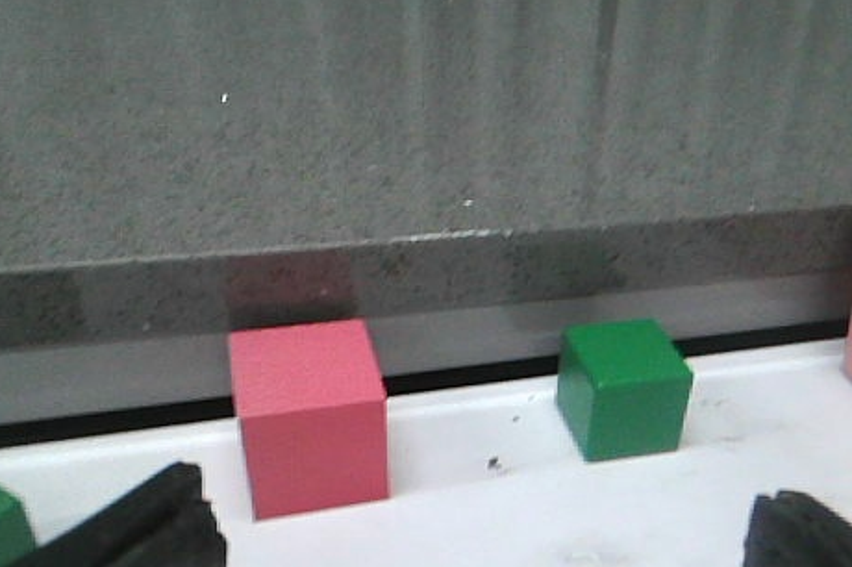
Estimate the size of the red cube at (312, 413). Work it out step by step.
Actual span ≈ 8.0 cm
Edges: (298, 327), (327, 506)
Span in pixels = √((327 − 298)² + (506 − 327)²) = 181 px
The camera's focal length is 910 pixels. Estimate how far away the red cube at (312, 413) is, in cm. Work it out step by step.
Depth = focal length × actual span ÷ span in pixels = 910 × 8.0 ÷ 181 = 40.2 cm
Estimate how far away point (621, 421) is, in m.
0.42
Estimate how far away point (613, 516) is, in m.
0.41
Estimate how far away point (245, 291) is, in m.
0.41
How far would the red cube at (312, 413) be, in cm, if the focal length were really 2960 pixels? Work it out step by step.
Depth = focal length × actual span ÷ span in pixels = 2960 × 8.0 ÷ 181 = 130.8 cm
